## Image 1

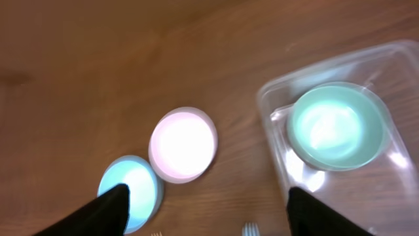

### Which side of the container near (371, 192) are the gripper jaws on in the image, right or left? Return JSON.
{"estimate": "left"}

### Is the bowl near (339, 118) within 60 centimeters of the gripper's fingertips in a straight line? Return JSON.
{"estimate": true}

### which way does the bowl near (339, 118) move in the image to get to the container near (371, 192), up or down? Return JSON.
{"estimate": "down"}

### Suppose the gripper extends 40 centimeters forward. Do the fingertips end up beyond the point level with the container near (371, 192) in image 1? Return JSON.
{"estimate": true}

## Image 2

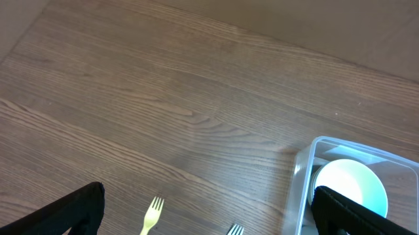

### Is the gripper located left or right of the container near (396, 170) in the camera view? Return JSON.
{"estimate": "left"}

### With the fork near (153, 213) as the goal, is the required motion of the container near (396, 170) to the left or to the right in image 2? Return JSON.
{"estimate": "left"}

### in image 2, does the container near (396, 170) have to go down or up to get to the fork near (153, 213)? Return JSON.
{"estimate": "down"}

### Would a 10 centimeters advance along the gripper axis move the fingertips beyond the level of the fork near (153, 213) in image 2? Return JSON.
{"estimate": false}

